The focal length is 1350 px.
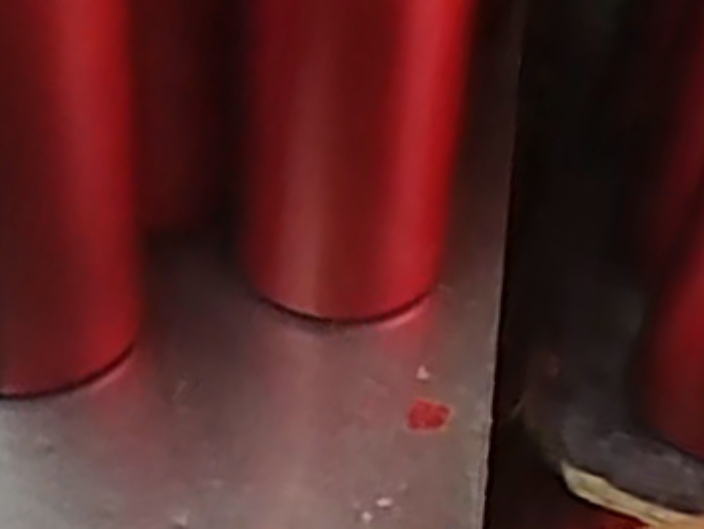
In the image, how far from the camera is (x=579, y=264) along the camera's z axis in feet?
2.101

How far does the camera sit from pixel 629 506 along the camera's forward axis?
20.72 inches

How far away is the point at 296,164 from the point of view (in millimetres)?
458

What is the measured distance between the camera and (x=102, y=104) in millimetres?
407

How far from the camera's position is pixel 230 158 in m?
0.461

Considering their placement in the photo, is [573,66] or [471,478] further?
[573,66]

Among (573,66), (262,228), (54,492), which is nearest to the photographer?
(54,492)

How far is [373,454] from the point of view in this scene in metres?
0.438

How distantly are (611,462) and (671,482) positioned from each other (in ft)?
0.084

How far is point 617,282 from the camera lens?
639mm

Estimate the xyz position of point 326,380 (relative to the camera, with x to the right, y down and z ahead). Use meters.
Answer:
(-0.009, 0.039, 0.464)

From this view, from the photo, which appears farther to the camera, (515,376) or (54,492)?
(515,376)

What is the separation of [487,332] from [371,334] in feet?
0.140

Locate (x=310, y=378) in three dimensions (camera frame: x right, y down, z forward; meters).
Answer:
(-0.014, 0.039, 0.464)

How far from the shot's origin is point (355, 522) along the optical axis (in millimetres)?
422

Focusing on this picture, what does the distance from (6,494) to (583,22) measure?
0.630 m

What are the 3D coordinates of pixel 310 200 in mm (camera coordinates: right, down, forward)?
(-14, -22, 467)

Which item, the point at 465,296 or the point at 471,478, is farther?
the point at 465,296

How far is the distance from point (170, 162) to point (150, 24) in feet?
0.173

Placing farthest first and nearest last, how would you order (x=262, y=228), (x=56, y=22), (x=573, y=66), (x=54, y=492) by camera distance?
(x=573, y=66) > (x=262, y=228) > (x=54, y=492) > (x=56, y=22)

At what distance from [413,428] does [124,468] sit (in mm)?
95

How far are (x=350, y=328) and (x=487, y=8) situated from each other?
13.9 cm

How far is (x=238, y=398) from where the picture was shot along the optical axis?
454 mm
